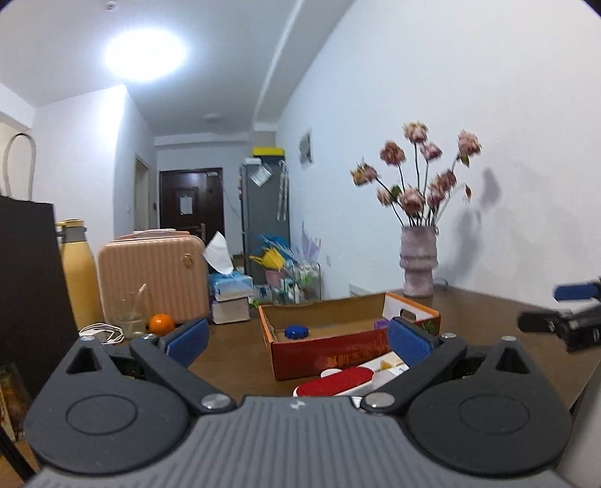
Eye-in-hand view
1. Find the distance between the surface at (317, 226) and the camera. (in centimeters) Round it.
Approx. 245 cm.
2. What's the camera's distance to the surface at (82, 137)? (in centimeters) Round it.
Approx. 217 cm.
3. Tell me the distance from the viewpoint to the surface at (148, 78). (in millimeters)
Approx. 2289 mm.
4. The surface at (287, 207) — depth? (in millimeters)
Approx. 3363 mm.
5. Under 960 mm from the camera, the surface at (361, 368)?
Yes.
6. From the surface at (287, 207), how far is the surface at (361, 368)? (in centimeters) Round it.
Approx. 306 cm.
